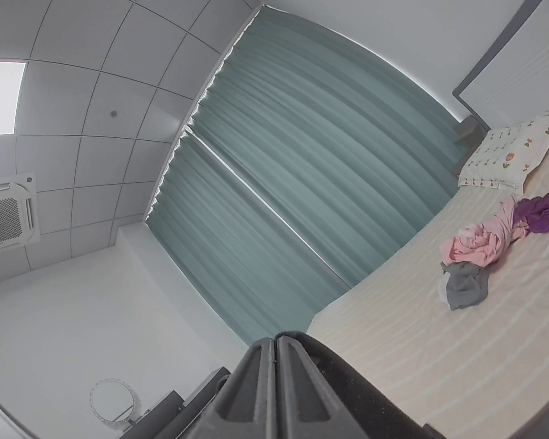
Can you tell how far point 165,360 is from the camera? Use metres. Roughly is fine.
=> About 1.99 m.
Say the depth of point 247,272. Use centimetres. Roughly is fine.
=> Maybe 230 cm.
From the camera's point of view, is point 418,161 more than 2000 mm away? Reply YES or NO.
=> NO
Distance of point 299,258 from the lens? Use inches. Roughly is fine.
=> Around 79 in.
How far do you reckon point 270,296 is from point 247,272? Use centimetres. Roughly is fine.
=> Around 38 cm, point to point.
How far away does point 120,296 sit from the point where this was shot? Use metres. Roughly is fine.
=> I'd say 2.23 m.
